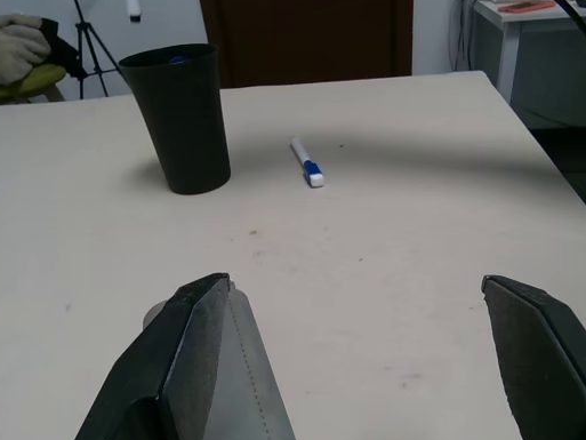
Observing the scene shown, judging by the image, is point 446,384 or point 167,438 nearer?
point 167,438

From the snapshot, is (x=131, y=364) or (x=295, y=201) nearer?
(x=131, y=364)

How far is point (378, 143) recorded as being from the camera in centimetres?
46.1

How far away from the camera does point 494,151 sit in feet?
1.35

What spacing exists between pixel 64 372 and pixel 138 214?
0.564ft

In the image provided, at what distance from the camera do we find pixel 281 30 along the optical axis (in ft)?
6.90

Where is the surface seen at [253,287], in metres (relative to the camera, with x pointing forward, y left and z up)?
(0.290, 0.025, -0.044)

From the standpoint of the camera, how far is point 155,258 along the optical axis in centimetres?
33.3

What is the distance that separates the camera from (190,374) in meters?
0.09

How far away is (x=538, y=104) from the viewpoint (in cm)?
199.3

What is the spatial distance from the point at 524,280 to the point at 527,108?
6.749ft

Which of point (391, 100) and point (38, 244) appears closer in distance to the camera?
point (38, 244)

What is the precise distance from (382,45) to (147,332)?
215.9cm

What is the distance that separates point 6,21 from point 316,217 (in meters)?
1.65

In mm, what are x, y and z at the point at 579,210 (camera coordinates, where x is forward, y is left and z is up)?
(312, -207, 7)

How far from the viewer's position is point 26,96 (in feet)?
5.26

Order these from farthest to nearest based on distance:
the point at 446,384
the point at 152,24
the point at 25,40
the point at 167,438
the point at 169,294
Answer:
the point at 152,24, the point at 25,40, the point at 169,294, the point at 446,384, the point at 167,438

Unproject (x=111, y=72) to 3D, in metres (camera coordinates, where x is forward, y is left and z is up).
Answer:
(2.342, 0.923, 0.750)

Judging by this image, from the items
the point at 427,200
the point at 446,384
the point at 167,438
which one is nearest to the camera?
the point at 167,438

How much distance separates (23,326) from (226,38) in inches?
83.32

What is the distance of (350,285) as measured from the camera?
27.9cm

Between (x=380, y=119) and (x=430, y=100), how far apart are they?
8.5 centimetres

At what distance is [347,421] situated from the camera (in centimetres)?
19.8
